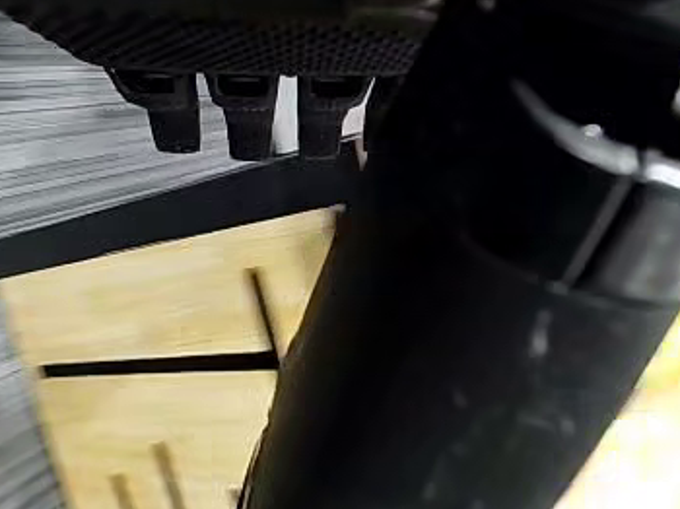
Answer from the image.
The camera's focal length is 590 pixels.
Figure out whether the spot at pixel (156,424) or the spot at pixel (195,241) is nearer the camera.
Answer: spot at pixel (195,241)
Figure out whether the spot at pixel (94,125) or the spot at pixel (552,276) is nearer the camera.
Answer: spot at pixel (552,276)
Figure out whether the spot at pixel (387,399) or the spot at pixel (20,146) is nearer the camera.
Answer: spot at pixel (387,399)
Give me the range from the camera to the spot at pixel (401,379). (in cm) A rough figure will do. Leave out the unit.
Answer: 6
